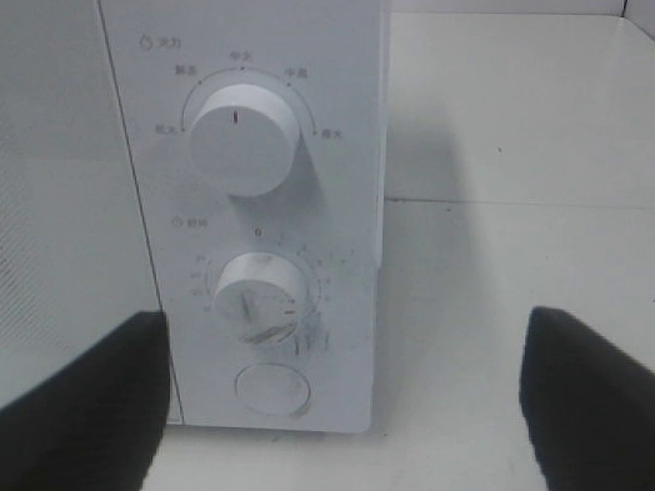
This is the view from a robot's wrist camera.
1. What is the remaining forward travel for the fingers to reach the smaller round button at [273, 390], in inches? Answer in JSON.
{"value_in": 5.6}
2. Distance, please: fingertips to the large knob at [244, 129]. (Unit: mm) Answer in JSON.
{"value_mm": 107}
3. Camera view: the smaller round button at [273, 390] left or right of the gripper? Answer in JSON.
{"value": "left"}
